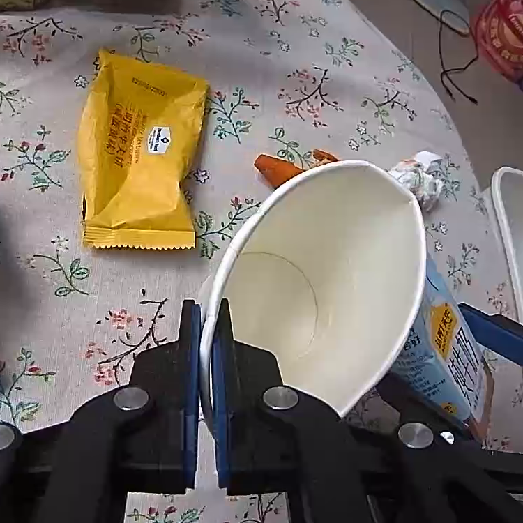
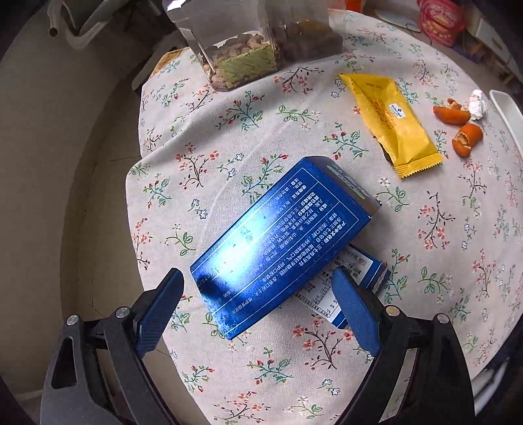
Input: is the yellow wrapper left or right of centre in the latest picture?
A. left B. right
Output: B. right
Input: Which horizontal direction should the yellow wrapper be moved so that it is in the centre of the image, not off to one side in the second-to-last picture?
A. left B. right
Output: B. right
